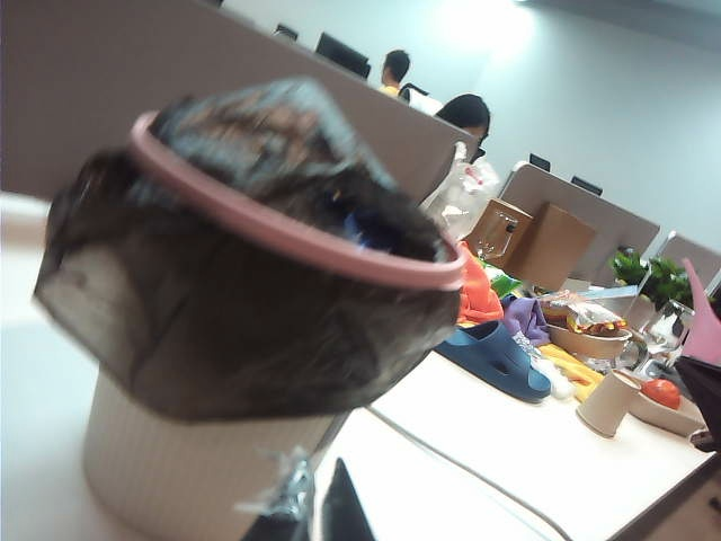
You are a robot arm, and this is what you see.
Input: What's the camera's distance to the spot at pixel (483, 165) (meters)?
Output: Approx. 1.2 meters
